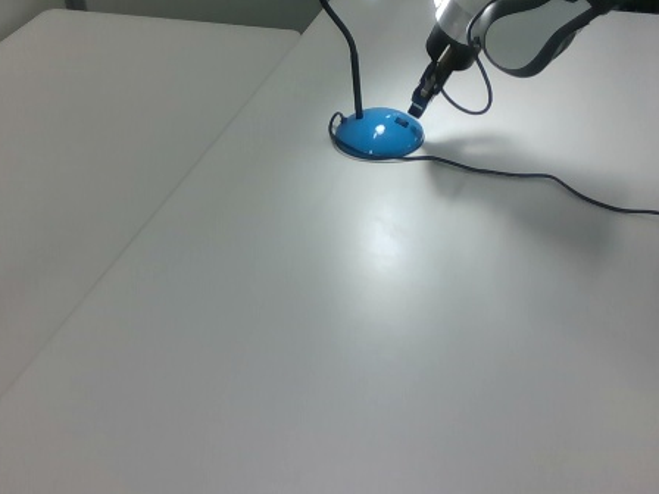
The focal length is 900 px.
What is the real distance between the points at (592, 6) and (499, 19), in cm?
10.9
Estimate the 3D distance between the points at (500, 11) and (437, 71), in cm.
20.9
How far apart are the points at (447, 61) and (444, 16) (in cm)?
6.7
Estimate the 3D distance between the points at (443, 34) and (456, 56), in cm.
3.6
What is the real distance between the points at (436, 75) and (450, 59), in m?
0.037
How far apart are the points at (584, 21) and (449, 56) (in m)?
0.254
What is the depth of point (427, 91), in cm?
127.7
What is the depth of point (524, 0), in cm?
104.6
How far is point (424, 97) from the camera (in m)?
1.279
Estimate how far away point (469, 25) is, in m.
1.188
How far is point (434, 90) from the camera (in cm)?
131.9
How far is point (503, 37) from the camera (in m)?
1.064
